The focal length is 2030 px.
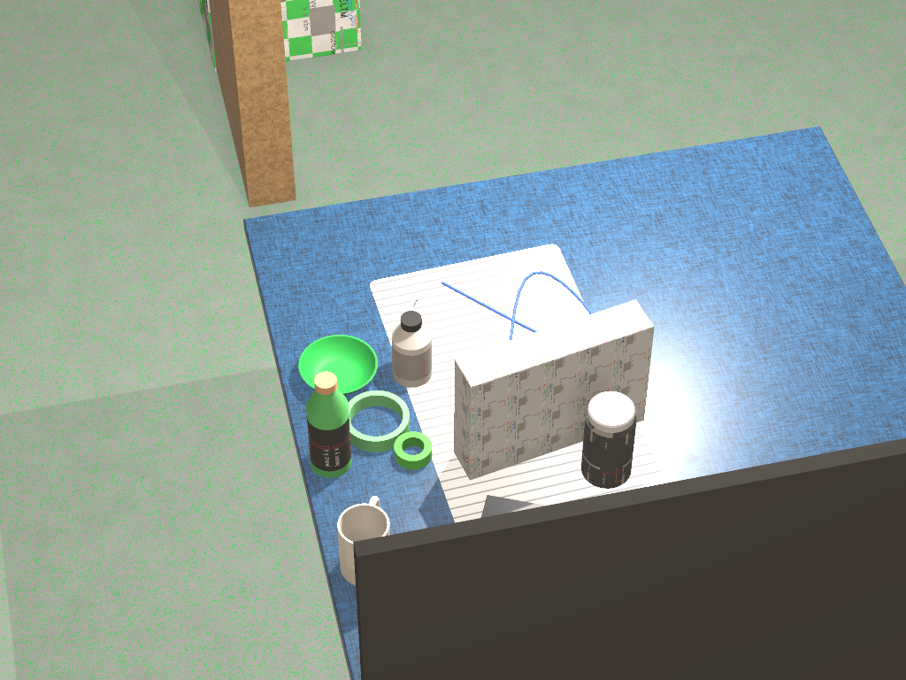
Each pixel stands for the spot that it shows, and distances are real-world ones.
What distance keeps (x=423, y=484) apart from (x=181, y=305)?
1.54m

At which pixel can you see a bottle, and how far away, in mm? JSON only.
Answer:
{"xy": [328, 428], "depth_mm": 2725}

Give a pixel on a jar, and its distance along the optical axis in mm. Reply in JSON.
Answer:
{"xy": [609, 439], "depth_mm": 2706}

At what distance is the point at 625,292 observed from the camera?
9.986ft

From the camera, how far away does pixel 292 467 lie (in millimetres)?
3934

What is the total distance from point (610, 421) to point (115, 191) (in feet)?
6.71

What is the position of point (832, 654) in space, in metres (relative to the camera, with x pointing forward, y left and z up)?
(2.499, -0.468, -0.388)

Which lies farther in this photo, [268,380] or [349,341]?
[268,380]

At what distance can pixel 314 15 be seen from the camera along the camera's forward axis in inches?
183.78

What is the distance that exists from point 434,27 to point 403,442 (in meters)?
2.20

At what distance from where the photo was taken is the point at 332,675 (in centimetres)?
361.6

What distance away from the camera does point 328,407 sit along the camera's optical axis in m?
2.71

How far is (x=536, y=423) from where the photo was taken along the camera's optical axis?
277.2cm

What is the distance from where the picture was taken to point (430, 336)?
2871mm

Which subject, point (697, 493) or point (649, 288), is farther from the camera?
point (649, 288)

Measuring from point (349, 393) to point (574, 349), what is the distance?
363 millimetres

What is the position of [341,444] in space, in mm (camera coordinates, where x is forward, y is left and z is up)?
(2760, 153, -143)

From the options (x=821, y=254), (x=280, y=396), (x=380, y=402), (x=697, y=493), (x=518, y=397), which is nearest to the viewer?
(x=697, y=493)

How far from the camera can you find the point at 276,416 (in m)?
4.02
